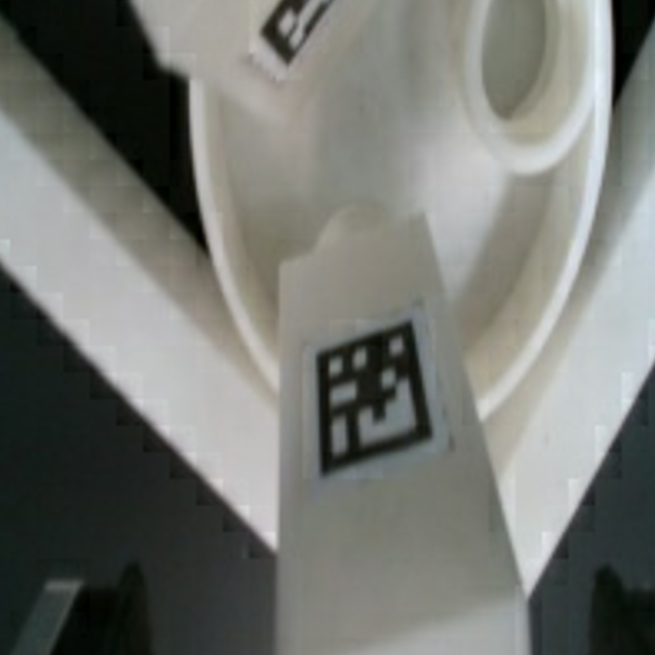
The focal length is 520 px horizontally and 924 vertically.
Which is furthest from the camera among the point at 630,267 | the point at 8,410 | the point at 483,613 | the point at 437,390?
the point at 8,410

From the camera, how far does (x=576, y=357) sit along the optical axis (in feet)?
0.45

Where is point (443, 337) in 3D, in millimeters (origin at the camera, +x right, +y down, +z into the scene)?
(22, 1, 99)

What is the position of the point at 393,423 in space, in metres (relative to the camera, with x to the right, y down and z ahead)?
(0.012, 0.009, 0.091)

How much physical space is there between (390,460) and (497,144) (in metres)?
0.07

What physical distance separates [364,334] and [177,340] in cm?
6.0

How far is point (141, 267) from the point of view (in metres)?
0.14

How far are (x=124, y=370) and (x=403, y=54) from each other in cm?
9.1

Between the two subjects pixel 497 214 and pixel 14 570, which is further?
pixel 14 570

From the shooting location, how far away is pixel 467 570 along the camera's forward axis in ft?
0.24

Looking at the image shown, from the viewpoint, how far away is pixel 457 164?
0.492 ft

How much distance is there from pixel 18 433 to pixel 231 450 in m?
0.08

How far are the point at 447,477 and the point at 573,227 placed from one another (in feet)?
0.24

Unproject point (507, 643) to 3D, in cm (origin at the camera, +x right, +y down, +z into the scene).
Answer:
(2.5, 2.4, 7.1)

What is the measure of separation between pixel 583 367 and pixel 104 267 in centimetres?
12.6

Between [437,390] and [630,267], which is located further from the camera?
[630,267]

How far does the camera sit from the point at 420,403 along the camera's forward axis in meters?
0.09

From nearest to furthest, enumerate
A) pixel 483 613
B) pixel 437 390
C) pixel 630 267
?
pixel 483 613, pixel 437 390, pixel 630 267

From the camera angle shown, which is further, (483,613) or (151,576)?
(151,576)

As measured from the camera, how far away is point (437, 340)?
9.9 centimetres

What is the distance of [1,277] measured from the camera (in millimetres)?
169

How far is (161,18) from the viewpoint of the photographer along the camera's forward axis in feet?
0.21

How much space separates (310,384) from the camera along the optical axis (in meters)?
0.10
